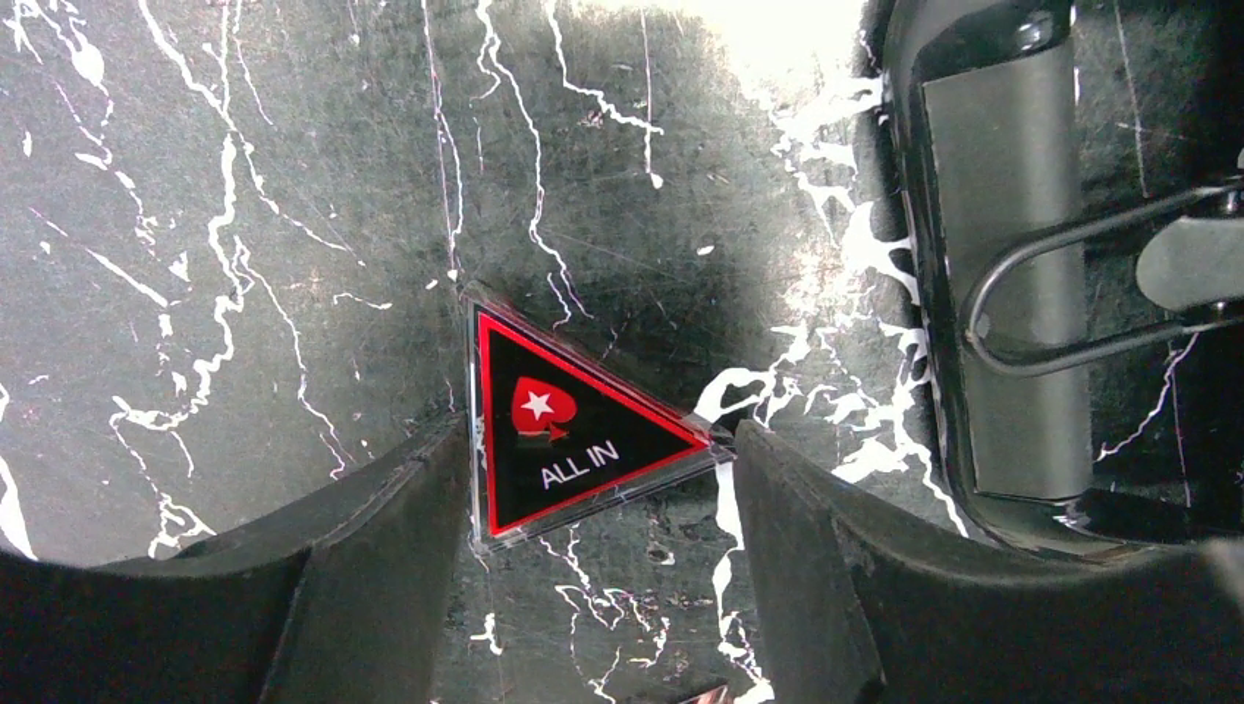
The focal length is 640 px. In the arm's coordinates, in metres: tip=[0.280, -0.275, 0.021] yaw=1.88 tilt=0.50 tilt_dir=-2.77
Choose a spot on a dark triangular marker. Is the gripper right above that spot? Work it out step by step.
Dark triangular marker: at (584, 443)
Going straight down, the gripper lands at: (600, 433)
Gap right in the image ≈ -0.003 m
Gap up in the image ≈ 0.000 m
Image right, in the arm's axes = (cos(yaw), sin(yaw)) = (cos(1.88), sin(1.88)) = (-0.304, 0.953)
Image up, in the arm's axes = (-sin(yaw), cos(yaw)) = (-0.953, -0.304)
Move = gap right × image right + gap up × image up = -0.003 × (-0.304, 0.953) + 0.000 × (-0.953, -0.304) = (0.001, -0.003) m
New position = tip + move = (0.280, -0.275) + (0.001, -0.003) = (0.281, -0.278) m
Distance to move = √(0.001² + (-0.003)²) = 0.003 m
Lined up (within 0.02 m)? 0.003 < 0.02, so yes
